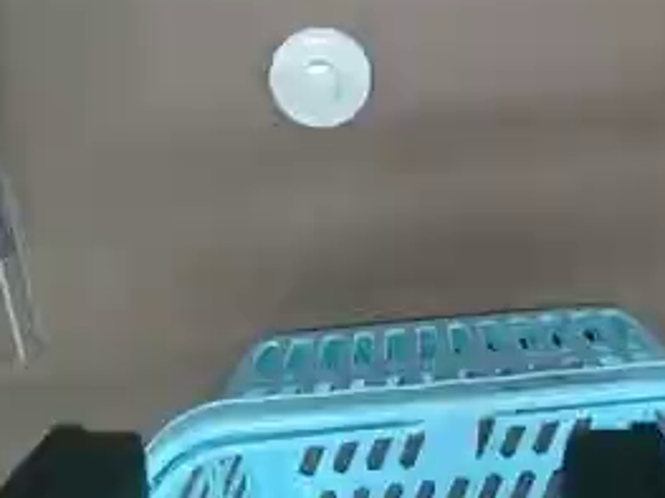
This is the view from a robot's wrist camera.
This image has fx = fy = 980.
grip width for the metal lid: 6.3 cm
